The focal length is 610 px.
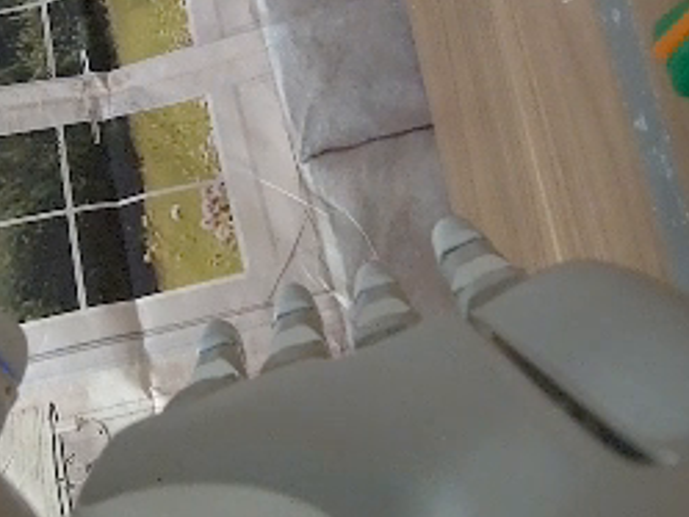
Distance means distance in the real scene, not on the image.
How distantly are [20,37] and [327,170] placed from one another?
0.288 meters

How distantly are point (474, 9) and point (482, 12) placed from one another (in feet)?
0.039

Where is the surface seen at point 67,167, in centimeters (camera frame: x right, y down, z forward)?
(-22.4, -6.7, 45.8)

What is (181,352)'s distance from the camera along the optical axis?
446mm

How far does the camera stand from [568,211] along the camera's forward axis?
0.321 metres

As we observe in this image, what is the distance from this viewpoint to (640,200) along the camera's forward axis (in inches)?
10.32

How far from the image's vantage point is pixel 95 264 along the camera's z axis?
44.4 cm

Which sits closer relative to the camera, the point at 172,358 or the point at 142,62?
the point at 172,358

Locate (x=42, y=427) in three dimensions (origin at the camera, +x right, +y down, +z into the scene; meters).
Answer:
(-0.219, 0.114, 0.418)

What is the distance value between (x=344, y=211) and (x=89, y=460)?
10.03 inches

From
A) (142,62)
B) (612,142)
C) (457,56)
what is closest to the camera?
(612,142)

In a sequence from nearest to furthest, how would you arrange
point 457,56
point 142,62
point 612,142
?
point 612,142 → point 457,56 → point 142,62

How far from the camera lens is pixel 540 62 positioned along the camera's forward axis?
31.4cm

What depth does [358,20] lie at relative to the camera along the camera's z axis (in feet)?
1.695

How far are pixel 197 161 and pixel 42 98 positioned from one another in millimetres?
143

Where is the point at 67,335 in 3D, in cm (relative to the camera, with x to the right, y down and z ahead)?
(-20.5, 5.4, 42.6)

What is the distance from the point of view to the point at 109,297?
1.446ft

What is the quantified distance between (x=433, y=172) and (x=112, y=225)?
0.254 m

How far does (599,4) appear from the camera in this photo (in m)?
0.258

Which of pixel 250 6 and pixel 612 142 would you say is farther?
pixel 250 6

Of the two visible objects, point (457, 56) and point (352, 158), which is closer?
point (457, 56)

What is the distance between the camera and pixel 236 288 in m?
0.464

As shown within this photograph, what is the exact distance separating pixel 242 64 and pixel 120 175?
13.4cm
